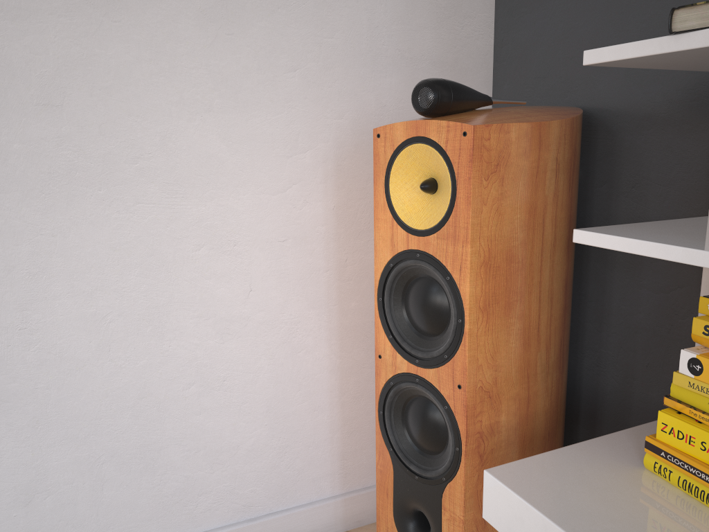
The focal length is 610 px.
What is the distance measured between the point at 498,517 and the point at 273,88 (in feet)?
3.08

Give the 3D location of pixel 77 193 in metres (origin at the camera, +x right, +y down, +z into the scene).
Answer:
(-0.54, -0.14, 1.19)

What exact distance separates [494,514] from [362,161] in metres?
0.83

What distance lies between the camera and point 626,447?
977 millimetres

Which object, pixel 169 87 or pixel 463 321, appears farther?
pixel 169 87

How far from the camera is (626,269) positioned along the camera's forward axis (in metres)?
1.23

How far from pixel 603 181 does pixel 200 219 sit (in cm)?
84

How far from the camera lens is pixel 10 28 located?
110 centimetres

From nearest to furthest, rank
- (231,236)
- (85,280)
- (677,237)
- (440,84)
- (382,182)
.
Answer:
(677,237) < (440,84) < (382,182) < (85,280) < (231,236)

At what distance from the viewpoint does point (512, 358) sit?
109 centimetres

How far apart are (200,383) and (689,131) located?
42.9 inches

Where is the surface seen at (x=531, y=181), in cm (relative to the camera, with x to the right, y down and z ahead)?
(30, -14, 104)

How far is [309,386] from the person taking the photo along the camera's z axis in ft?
4.84

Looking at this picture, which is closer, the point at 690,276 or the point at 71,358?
the point at 690,276

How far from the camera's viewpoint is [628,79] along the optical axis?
1.18 meters

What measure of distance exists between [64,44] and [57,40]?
0.01 meters

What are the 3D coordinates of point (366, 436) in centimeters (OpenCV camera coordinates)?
(3, 44, 157)

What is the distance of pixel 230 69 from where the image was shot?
1268mm

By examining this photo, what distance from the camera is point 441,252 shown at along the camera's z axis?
1053 mm

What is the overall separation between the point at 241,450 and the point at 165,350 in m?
0.31

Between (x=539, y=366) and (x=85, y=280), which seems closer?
(x=539, y=366)

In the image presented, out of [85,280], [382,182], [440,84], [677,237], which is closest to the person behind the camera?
[677,237]

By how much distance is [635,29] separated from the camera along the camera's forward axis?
1.15 m
